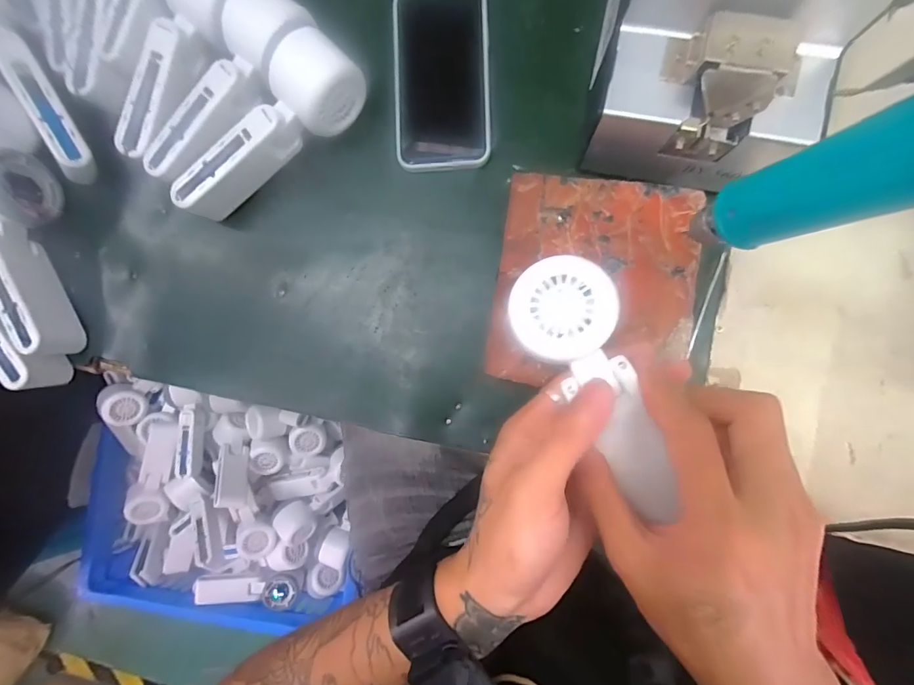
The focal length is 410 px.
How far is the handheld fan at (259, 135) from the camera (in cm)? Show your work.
Edges: (340, 49), (210, 219)
True size ≈ 16.2 cm
Apparent size = sqrt((340 - 210)^2 + (219 - 49)^2) = 214 px
Depth = focal length * true size / apparent size = 410 * 16.2 / 214 = 31.0 cm
